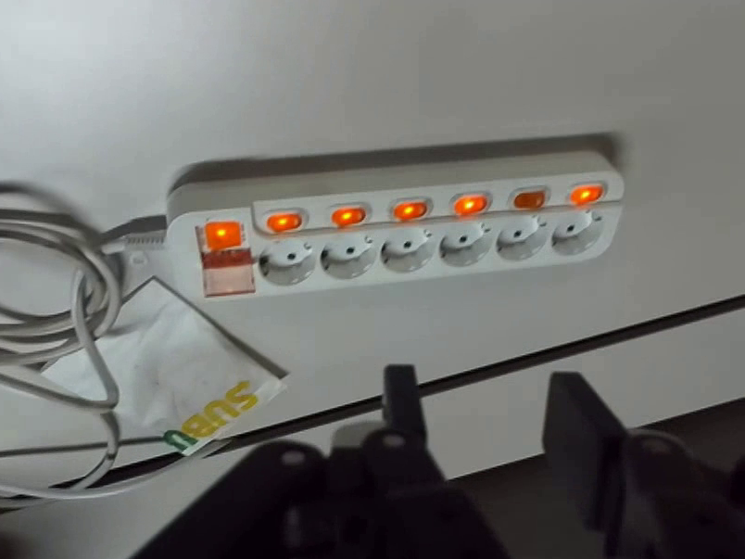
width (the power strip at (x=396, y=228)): 81 millimetres.
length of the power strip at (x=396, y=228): 317 millimetres.
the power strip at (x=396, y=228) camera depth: 457 millimetres.
